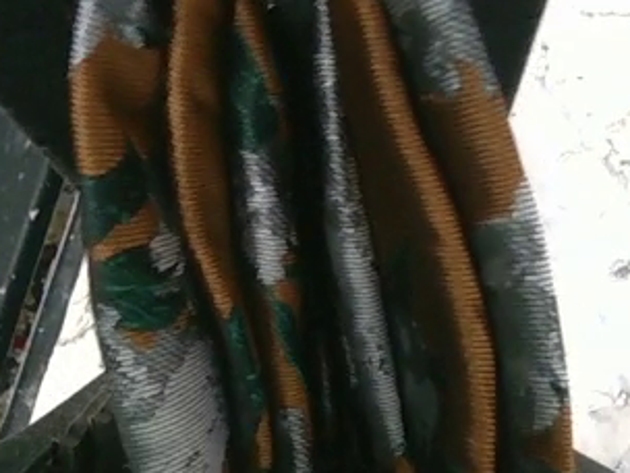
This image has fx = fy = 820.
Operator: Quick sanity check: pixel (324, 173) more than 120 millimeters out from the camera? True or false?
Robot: False.
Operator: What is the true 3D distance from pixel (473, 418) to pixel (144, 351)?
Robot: I'd say 29 millimeters.
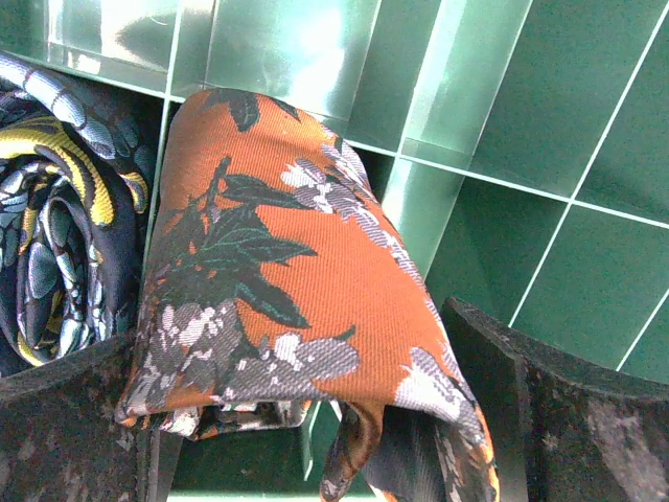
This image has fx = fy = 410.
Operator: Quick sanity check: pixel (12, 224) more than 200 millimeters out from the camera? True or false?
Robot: False.
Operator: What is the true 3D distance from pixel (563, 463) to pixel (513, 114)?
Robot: I'd say 135 millimeters.
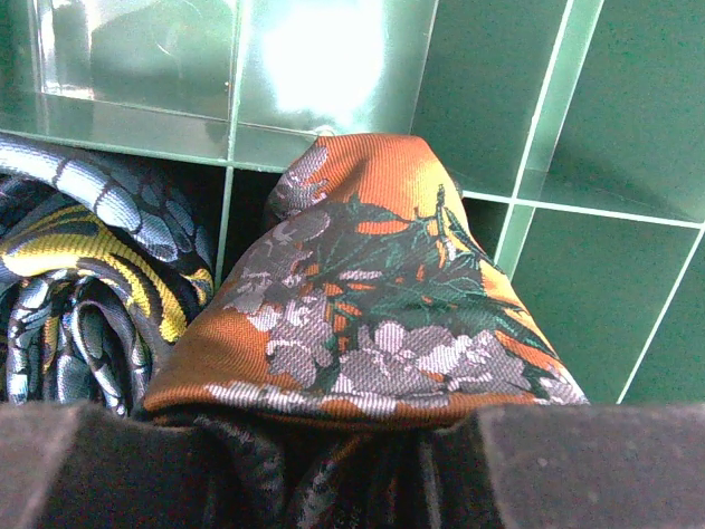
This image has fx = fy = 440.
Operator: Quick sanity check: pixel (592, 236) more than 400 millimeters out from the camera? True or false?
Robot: False.
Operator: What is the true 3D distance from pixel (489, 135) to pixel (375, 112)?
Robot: I'd say 63 millimeters.
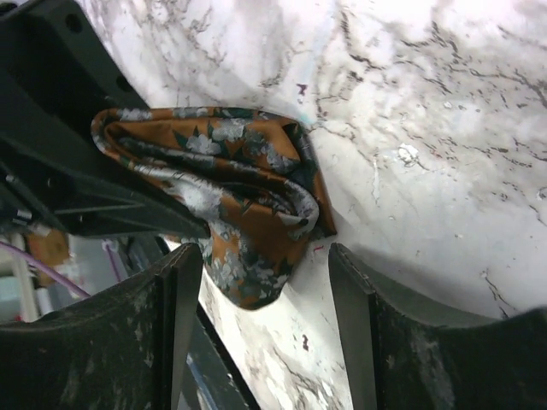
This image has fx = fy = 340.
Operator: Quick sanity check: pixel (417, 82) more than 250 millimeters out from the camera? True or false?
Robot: False.
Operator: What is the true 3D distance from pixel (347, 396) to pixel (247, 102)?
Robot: I'd say 169 millimeters.
